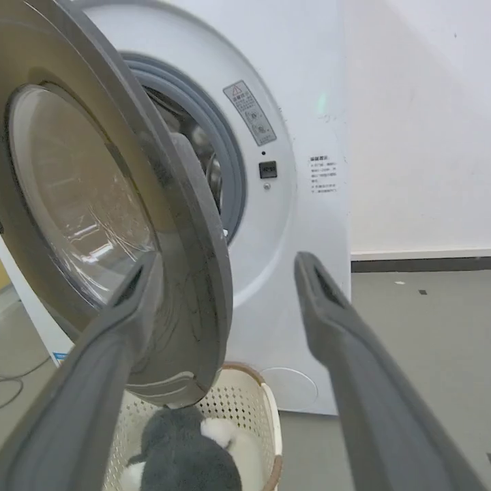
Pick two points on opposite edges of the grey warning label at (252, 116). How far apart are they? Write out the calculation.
Real size ≈ 8.1 cm
Edges: (232, 84), (269, 142)
Size in the image = √((269 − 232)² + (142 − 84)²) = 69 px
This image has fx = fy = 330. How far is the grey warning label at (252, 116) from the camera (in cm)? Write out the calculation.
Depth = focal length × real size ÷ size in the image = 330 × 8.1 ÷ 69 = 38.7 cm
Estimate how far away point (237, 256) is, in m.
0.50
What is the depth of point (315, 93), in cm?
36.0
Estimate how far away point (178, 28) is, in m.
0.38
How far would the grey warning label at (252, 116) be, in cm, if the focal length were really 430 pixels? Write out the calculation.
Depth = focal length × real size ÷ size in the image = 430 × 8.1 ÷ 69 = 50.5 cm
